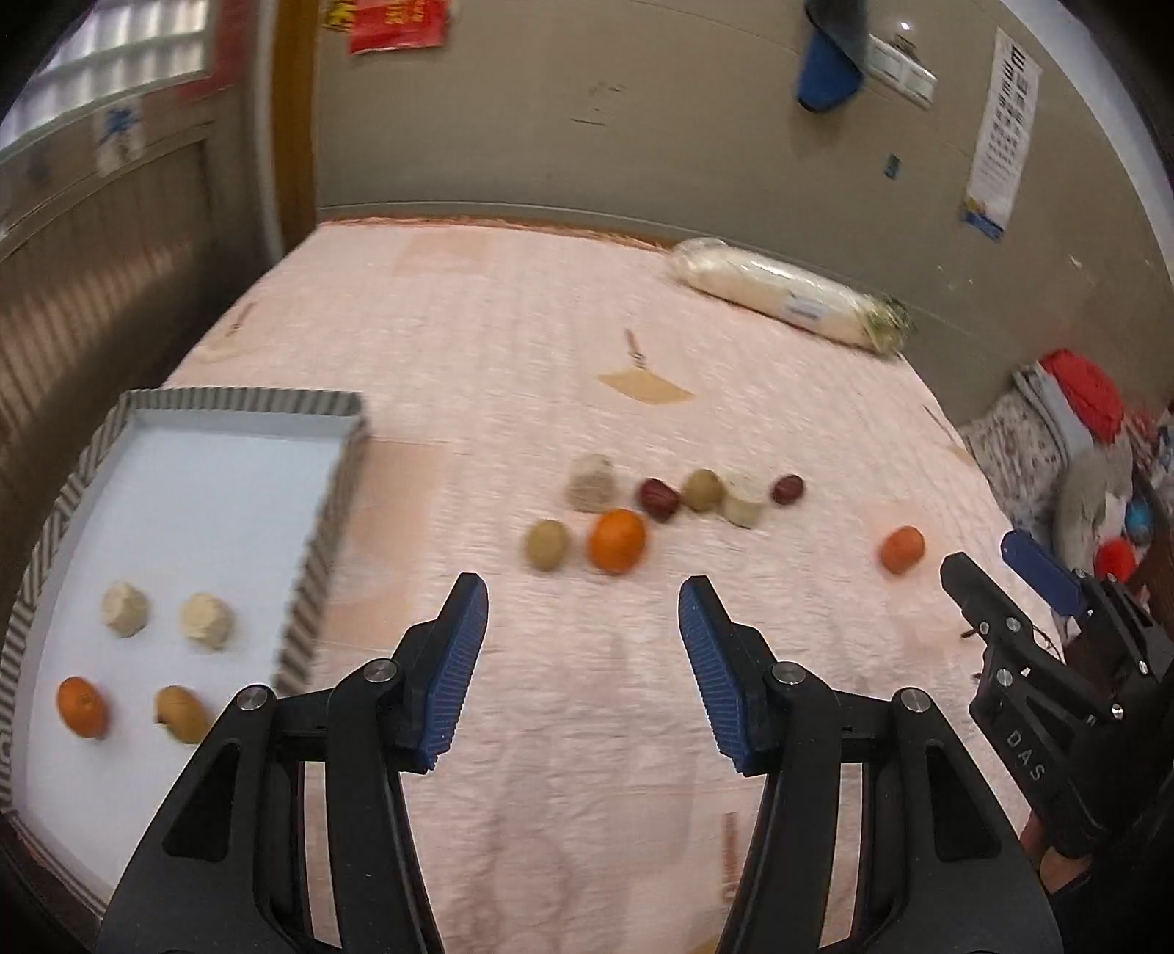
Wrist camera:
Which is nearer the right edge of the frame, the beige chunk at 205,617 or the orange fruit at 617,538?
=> the orange fruit
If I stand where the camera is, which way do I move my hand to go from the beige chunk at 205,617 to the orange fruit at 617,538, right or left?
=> right
